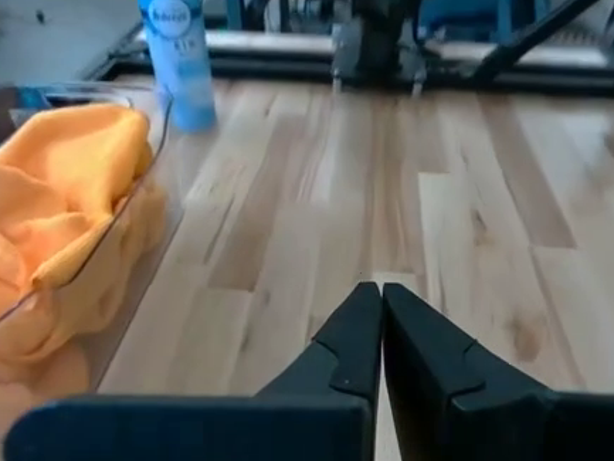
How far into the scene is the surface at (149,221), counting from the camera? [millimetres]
361 mm

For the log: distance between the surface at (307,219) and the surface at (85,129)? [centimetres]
19 cm

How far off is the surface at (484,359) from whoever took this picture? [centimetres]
7 cm

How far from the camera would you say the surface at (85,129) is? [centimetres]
36 cm

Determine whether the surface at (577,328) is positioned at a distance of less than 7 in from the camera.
nope

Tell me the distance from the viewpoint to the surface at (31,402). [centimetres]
26 cm

